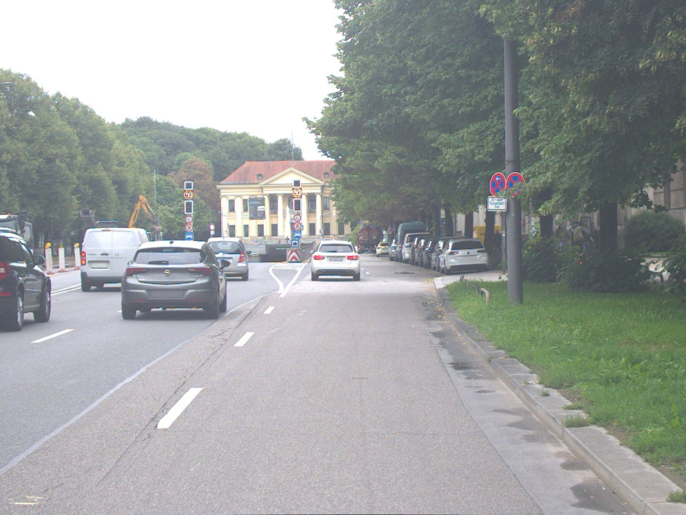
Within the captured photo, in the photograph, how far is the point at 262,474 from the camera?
9517mm

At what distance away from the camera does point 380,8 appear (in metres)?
30.4

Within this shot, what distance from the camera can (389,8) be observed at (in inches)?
1185

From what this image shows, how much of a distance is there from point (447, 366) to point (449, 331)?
6.72 meters

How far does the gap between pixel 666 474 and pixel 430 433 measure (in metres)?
2.87

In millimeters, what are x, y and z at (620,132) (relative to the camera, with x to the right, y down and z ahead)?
(3296, -1476, 17456)

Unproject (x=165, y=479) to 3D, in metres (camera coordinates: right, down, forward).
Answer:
(-1.12, 1.39, 9.28)

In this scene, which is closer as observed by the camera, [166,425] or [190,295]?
[166,425]

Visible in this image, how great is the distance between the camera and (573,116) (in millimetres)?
20215

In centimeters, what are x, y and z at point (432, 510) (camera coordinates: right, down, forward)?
(49, 139, 813)

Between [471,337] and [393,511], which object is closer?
[393,511]

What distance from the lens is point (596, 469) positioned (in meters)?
9.62

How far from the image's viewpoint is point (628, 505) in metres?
8.26

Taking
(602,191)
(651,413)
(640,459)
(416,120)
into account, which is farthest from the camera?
(416,120)

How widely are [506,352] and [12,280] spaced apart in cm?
864

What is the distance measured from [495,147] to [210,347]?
379 inches

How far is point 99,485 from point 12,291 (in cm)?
1439

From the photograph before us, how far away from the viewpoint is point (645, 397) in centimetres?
1206

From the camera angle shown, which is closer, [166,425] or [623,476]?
[623,476]

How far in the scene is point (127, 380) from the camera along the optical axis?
608 inches

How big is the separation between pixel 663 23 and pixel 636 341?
405 centimetres

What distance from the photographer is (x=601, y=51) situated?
51.8 ft

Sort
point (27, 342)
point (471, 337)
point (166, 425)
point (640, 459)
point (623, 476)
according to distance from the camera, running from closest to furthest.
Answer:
point (623, 476)
point (640, 459)
point (166, 425)
point (27, 342)
point (471, 337)
